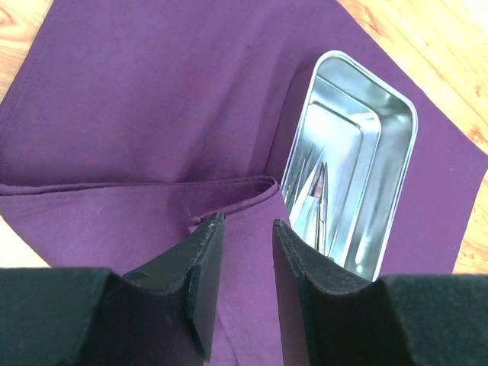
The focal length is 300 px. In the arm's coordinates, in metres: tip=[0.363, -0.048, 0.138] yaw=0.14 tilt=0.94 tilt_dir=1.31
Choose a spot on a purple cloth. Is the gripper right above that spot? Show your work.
Purple cloth: at (141, 108)
Spot straight below the gripper: (182, 201)
Error right in the picture ≈ -0.035 m
Error up in the picture ≈ 0.075 m
Picture right, in the arm's axes = (cos(yaw), sin(yaw)) = (cos(0.14), sin(0.14)) = (0.990, 0.140)
Picture up, in the arm's axes = (-sin(yaw), cos(yaw)) = (-0.140, 0.990)
Move = error right × picture right + error up × picture up = -0.035 × (0.990, 0.140) + 0.075 × (-0.140, 0.990) = (-0.045, 0.069) m
Target = tip + move = (0.363, -0.048) + (-0.045, 0.069) = (0.318, 0.021) m
Length of the move = √((-0.045)² + 0.069²) = 0.082 m
Lined up (within 0.02 m)? 0.082 ≥ 0.02, so no
